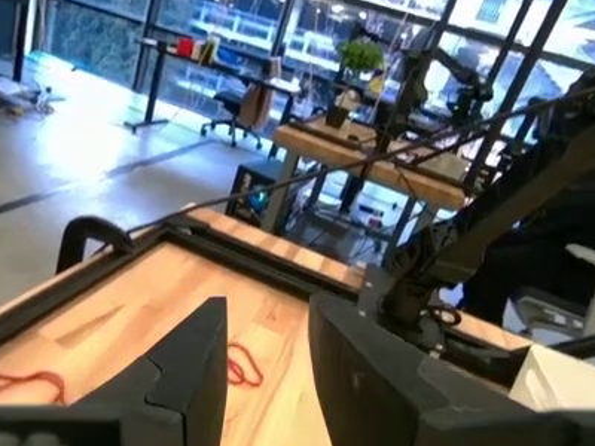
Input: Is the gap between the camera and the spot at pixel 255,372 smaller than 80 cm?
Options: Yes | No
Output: Yes
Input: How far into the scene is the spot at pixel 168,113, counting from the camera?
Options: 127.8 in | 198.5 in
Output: 198.5 in
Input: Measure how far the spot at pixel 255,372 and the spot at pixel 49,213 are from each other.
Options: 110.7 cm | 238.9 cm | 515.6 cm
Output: 238.9 cm
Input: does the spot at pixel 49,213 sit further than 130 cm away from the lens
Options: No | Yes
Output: Yes
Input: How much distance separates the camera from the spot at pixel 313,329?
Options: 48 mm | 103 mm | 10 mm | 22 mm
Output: 103 mm
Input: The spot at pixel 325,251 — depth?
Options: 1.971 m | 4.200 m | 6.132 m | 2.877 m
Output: 2.877 m
